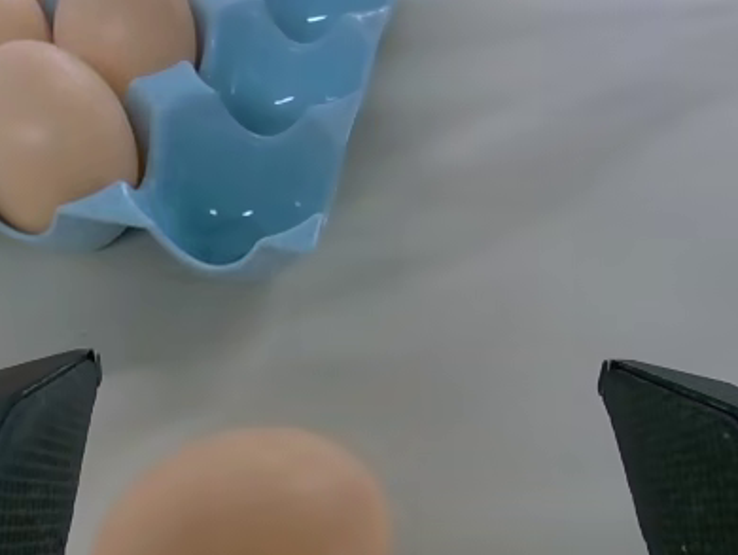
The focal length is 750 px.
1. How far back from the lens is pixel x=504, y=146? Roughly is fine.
25 cm.
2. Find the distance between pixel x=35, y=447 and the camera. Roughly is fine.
It's about 7 cm away.
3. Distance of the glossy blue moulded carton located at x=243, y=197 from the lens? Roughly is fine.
Approximately 19 cm.
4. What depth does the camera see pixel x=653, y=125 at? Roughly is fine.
That's 26 cm.
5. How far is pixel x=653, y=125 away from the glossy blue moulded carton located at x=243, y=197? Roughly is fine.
Looks like 14 cm.
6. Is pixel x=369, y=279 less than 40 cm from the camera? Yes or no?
Yes.
